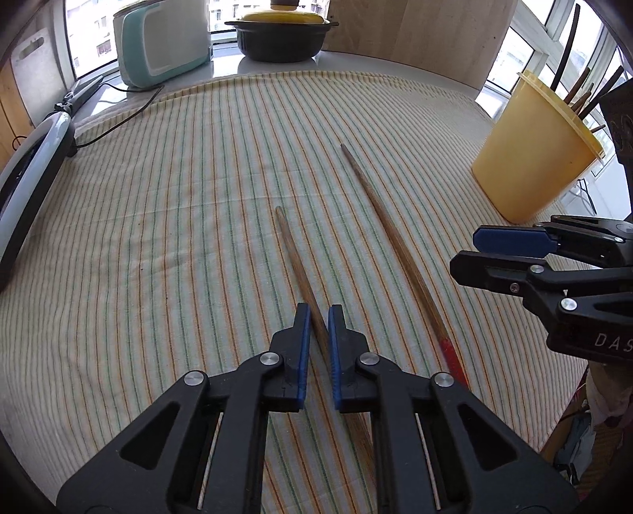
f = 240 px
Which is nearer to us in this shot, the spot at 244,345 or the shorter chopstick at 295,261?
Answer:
The spot at 244,345
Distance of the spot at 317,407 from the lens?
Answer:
10.6cm
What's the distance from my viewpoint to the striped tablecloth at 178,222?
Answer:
14.3cm
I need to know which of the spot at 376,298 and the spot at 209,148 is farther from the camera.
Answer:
The spot at 209,148
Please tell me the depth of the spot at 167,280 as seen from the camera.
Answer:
12.3cm
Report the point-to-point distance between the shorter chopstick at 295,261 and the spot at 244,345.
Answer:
5.7cm
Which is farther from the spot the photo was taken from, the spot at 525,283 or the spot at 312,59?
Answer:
The spot at 312,59
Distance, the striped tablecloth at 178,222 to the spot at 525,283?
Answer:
19.6cm
